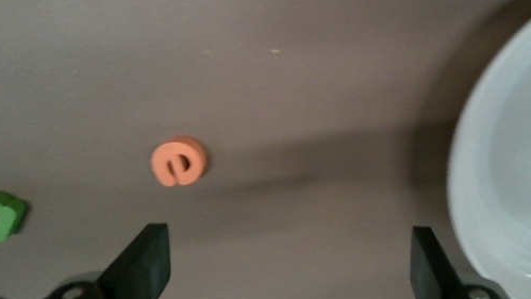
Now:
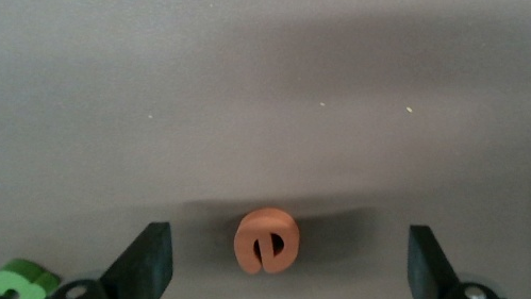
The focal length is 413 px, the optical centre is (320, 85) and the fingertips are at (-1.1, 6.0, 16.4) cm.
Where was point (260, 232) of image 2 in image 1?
[172, 154]
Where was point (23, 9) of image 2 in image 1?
out of view
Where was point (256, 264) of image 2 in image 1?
[170, 178]
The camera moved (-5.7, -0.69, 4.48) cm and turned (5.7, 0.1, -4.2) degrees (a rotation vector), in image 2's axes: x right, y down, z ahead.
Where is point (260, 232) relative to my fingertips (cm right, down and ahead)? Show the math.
Same point in image 1: (172, 154)
Lens distortion: small
Without the rotation = (172, 154) rotated by (-5.7, -0.1, 4.2) degrees = (162, 186)
Parallax in x = 162 − 260 = -98 px
Pixels from centre = 162 − 320 = -158 px
Depth = (focal length × move right − pixels from centre × move ahead) / parallax = (413 × (-5.7) − (-158) × 4.48) / (-98) = (-2354.1 − (-707.84)) / (-98) = -1646.26 / (-98) = 16.8 cm
Right of the camera = (x − centre x) × depth / focal length = (260 − 320) × 16.8 / 413 = -2.4 cm
Down from the camera = (y − centre y) × depth / focal length = (232 − 85) × 16.8 / 413 = 6.0 cm
Offset = (right, down, depth) − fingertips = (-2.4, 6.0, 16.8) − (-1.1, 6.0, 16.4) = (-1.3, 0.0, 0.4) cm
Between the fingers? yes
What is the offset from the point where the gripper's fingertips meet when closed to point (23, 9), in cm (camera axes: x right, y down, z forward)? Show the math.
Same point in image 1: out of view, so can't triangulate
Estimated depth ≈ 15.1 cm
Right of the camera = (x − centre x) × depth / focal length = (23 − 320) × 15.1 / 413 = -10.9 cm
Down from the camera = (y − centre y) × depth / focal length = (9 − 85) × 15.1 / 413 = -2.8 cm
Offset = (right, down, depth) − fingertips = (-10.9, -2.8, 15.1) − (-1.1, 6.0, 16.4) = (-9.8, -8.8, -1.3) cm
Between the fingers? no
